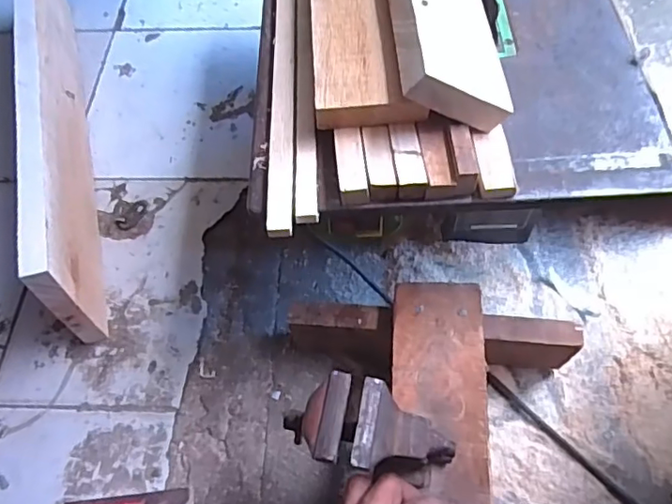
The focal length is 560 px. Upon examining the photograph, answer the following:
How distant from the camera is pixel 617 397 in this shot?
0.588 metres

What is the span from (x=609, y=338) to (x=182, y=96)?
0.632 m

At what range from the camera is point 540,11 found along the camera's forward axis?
52.2 centimetres

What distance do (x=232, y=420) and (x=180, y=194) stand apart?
295 millimetres

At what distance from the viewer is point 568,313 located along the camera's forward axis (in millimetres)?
633

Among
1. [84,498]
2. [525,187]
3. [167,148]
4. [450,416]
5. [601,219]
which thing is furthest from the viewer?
[167,148]

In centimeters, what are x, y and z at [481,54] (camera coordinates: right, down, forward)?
(11.5, -15.6, 44.1)

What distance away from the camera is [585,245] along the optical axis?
2.201 ft

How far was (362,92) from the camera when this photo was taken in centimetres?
42.6

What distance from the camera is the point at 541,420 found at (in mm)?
580

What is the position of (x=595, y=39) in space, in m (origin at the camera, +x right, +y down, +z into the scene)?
(0.229, -0.188, 0.496)

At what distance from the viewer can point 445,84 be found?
1.290ft

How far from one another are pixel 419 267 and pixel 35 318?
44.5cm

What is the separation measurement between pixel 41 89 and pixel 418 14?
17.30 inches

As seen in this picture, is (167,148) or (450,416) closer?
(450,416)

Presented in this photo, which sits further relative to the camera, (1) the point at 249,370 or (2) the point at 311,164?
(1) the point at 249,370

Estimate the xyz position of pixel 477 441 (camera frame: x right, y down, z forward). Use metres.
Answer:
(0.114, 0.152, 0.466)

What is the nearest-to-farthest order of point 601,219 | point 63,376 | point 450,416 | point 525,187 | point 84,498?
1. point 525,187
2. point 450,416
3. point 84,498
4. point 63,376
5. point 601,219

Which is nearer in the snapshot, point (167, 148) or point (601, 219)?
point (601, 219)

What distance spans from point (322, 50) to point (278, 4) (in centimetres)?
12.3

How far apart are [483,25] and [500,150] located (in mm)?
114

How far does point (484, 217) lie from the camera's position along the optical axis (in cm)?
64.1

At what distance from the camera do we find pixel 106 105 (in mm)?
798
